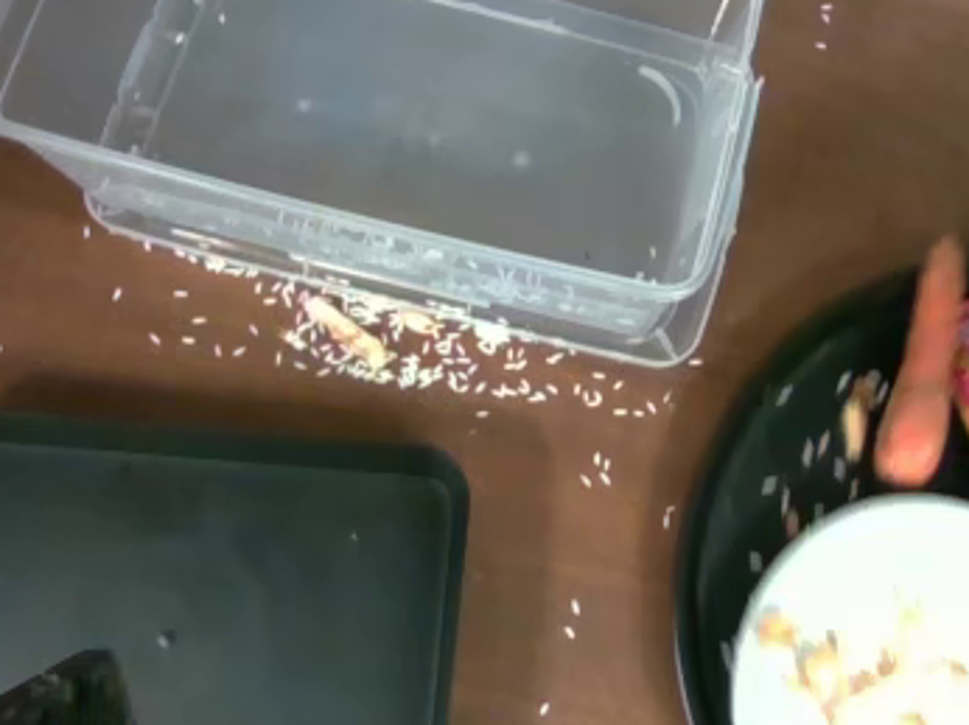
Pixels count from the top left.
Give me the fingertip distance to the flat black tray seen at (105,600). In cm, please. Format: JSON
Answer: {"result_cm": 38.7}
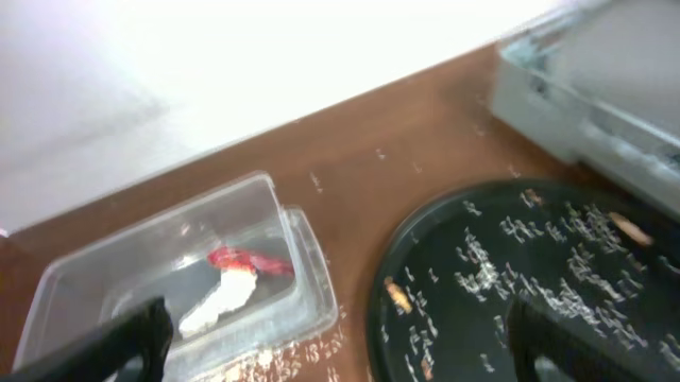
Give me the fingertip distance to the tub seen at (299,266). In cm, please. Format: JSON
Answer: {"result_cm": 26.1}
